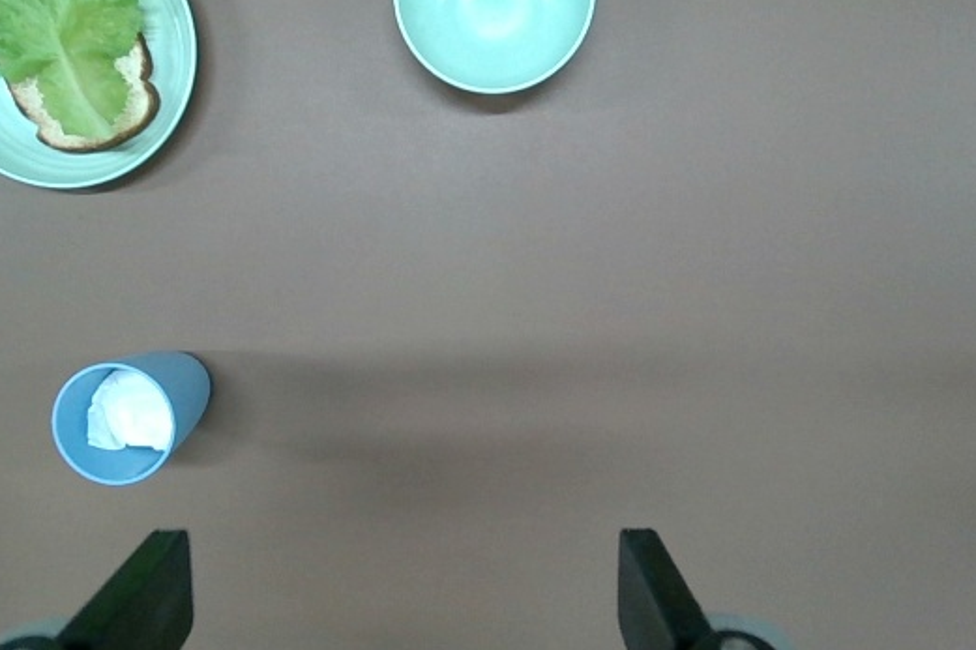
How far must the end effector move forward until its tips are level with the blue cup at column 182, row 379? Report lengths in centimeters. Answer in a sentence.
For the fingertips to be even with the blue cup at column 182, row 379, the arm must advance 34.0 centimeters.
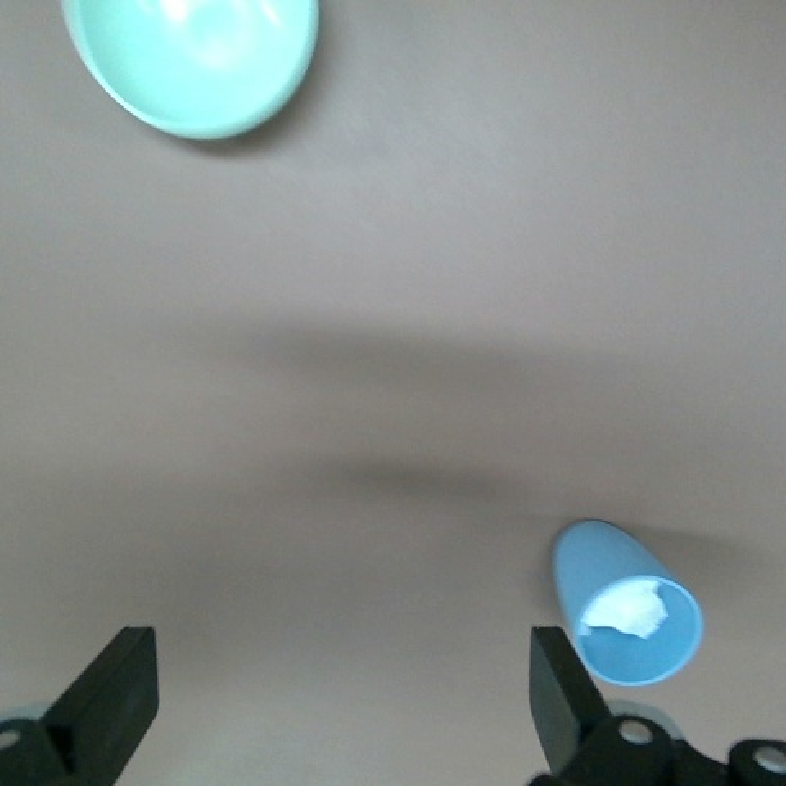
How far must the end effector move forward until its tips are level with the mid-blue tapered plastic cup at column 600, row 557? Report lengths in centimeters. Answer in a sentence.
For the fingertips to be even with the mid-blue tapered plastic cup at column 600, row 557, the arm must advance 25.0 centimeters.
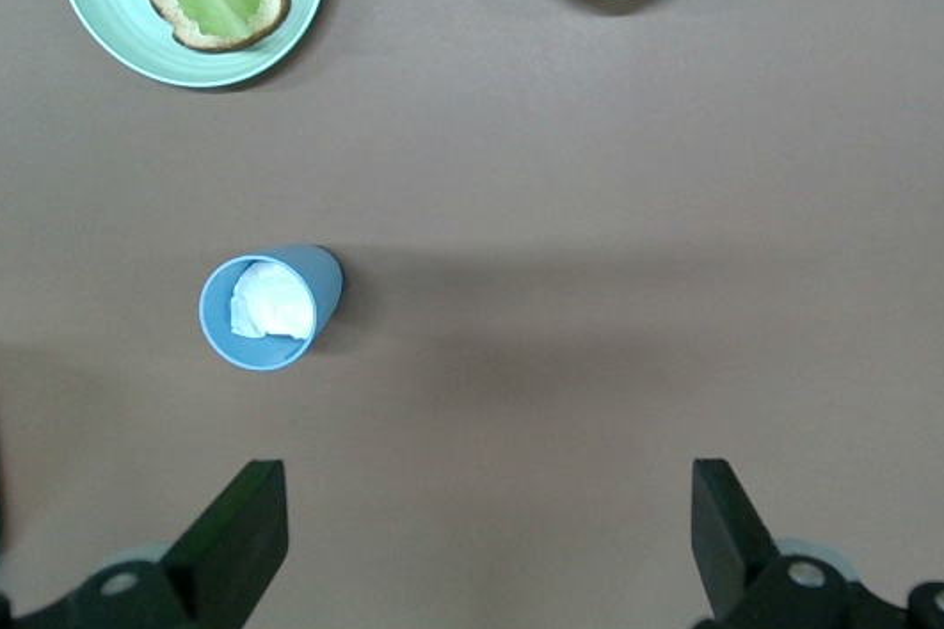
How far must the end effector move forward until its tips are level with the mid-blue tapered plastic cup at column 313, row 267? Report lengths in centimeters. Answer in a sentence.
For the fingertips to be even with the mid-blue tapered plastic cup at column 313, row 267, the arm must advance 33.1 centimeters.
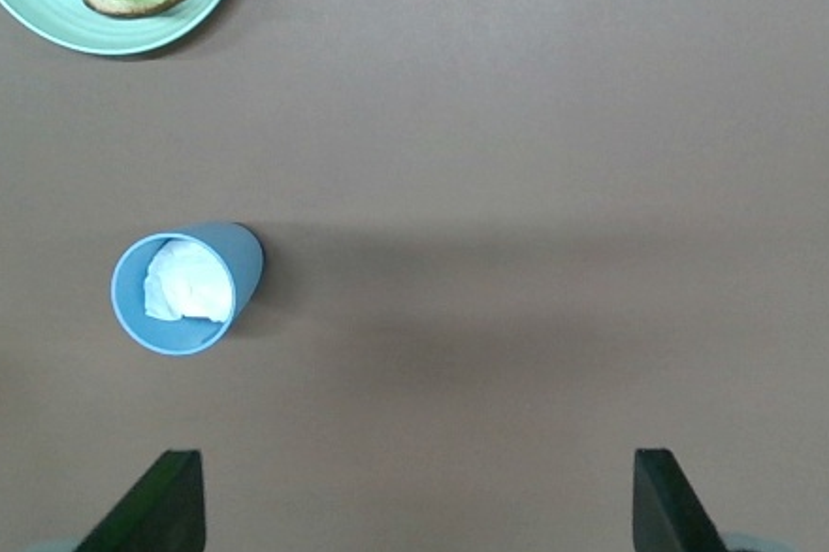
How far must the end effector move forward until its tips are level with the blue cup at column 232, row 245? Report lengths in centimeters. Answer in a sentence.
For the fingertips to be even with the blue cup at column 232, row 245, the arm must advance 33.3 centimeters.
